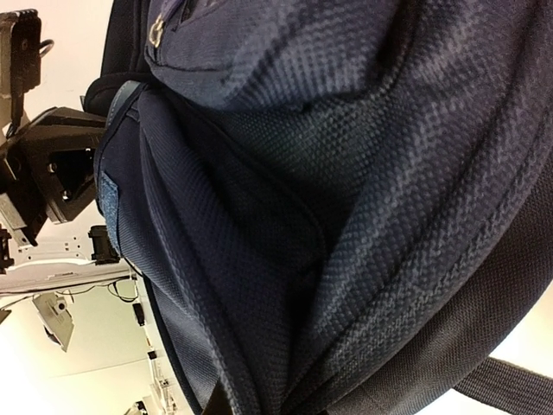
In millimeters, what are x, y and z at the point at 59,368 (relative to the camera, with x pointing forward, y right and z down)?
(1419, -1388, 1055)

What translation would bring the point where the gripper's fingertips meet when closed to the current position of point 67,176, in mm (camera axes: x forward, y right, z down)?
(72, -136, -72)

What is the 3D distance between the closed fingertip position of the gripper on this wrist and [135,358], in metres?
2.16

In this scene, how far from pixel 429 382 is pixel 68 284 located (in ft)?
3.38

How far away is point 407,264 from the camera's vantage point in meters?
0.06

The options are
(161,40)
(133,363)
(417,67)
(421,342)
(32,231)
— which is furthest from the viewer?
(133,363)

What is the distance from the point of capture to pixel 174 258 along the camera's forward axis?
8.1 cm

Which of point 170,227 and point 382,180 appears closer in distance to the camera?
point 382,180

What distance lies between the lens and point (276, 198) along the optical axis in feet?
0.29

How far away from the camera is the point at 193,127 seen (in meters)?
0.12

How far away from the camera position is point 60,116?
167 millimetres

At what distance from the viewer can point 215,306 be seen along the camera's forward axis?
7.1 cm

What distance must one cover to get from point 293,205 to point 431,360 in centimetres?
7.1

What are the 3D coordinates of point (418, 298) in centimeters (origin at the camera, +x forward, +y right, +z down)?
(6.1, 3.4, 2.1)

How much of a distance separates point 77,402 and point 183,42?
242.4cm

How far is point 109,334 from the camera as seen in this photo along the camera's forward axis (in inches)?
62.03

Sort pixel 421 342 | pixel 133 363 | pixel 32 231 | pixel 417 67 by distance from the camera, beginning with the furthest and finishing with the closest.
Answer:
pixel 133 363
pixel 32 231
pixel 421 342
pixel 417 67

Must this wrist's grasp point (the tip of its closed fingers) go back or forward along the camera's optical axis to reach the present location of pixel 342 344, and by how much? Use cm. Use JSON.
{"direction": "back", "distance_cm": 2.5}

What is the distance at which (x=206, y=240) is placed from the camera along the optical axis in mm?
82

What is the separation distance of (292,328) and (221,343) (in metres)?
0.02

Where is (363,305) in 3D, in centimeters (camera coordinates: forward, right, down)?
(6.7, 2.3, 2.3)

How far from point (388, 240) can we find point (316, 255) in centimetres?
2.3

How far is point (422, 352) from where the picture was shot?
0.267 ft

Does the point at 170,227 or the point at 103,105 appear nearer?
the point at 170,227

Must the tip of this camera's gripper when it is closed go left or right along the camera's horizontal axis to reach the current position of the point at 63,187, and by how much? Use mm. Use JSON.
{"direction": "left", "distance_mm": 138}

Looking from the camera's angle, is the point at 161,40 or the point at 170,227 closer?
the point at 170,227
